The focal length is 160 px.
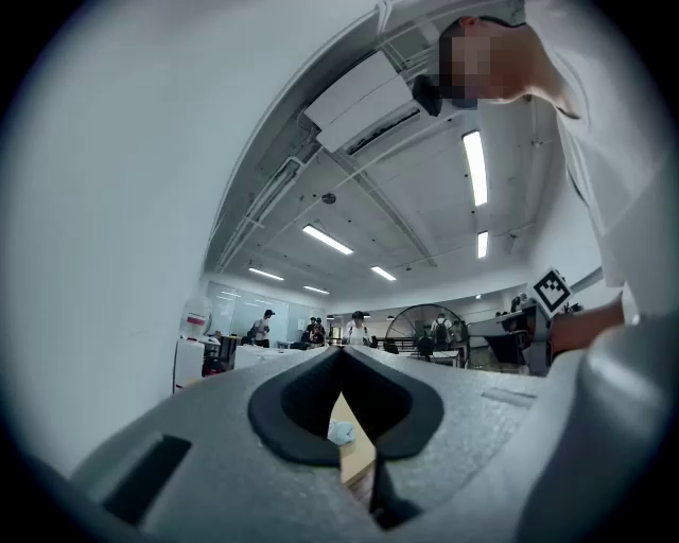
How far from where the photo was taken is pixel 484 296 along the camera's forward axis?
13.450 feet

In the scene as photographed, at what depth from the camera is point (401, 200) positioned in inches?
115.60

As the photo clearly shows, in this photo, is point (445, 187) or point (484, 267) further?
point (484, 267)

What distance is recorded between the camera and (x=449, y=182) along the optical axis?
2366mm

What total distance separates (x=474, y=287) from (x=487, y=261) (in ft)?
3.211

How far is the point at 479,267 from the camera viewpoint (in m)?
4.322

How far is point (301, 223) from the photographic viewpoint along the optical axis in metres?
3.984

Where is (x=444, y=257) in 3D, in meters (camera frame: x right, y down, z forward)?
(3.414, -0.318, 4.728)

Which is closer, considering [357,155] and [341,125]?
[341,125]

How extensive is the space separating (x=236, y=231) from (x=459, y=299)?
6581 millimetres

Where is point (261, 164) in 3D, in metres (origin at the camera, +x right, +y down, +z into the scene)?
(-1.399, -1.814, 2.388)

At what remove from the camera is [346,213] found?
11.661 feet

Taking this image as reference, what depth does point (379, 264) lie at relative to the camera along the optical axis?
18.975 feet

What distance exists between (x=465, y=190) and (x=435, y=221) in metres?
1.018

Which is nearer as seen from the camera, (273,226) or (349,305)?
(273,226)

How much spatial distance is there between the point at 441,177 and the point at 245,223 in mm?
3519

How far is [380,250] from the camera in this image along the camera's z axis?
4.953 m

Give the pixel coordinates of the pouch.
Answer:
(341,433)
